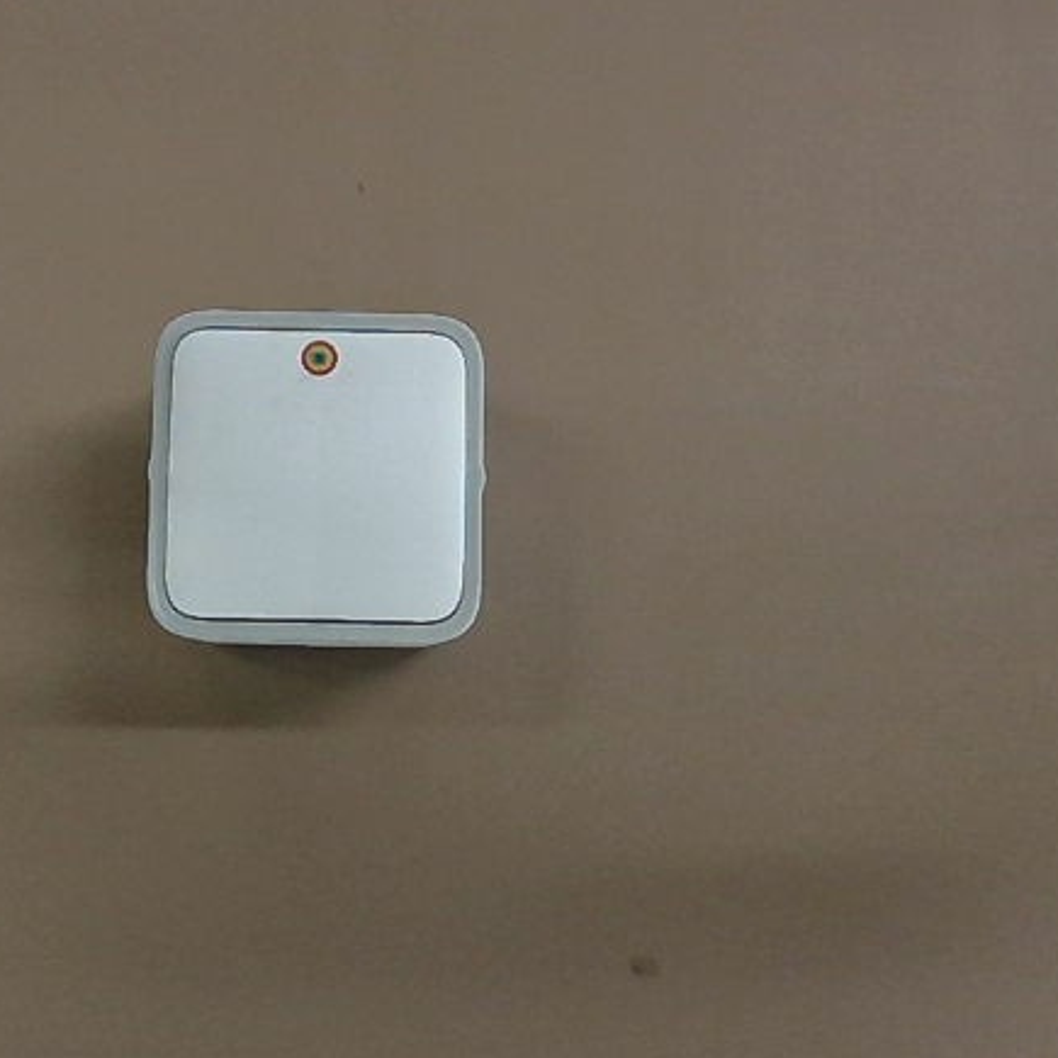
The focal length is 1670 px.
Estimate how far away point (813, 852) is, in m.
0.86
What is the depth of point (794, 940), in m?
0.85
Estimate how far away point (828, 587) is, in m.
0.88
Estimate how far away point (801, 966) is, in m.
0.85
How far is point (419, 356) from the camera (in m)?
0.76
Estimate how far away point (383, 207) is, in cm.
89.9
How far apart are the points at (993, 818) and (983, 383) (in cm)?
23.0
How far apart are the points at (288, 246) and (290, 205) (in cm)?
2.3
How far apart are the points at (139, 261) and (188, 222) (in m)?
0.03
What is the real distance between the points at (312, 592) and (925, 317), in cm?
38.3
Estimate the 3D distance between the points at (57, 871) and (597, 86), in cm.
51.2
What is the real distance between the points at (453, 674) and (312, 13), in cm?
37.1
